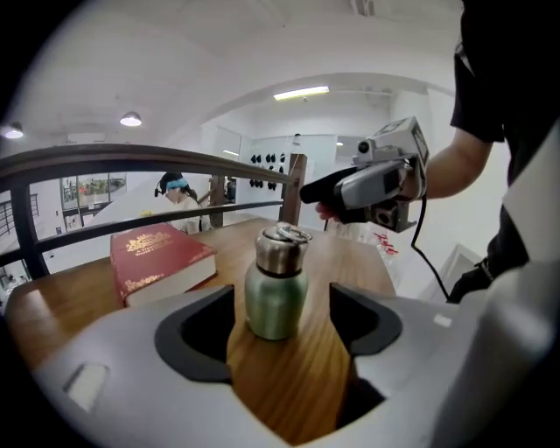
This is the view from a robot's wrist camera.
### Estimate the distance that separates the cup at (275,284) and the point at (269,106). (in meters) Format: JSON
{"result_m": 4.40}

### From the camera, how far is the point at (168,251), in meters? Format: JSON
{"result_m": 0.20}

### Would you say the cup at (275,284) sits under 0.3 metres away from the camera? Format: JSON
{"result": true}

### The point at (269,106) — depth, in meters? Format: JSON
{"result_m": 2.96}

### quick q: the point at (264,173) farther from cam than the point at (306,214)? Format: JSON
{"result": false}

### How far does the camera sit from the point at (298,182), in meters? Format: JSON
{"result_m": 1.30}

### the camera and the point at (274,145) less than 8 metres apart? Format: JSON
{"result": true}

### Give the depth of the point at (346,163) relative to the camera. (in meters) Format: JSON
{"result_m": 2.94}

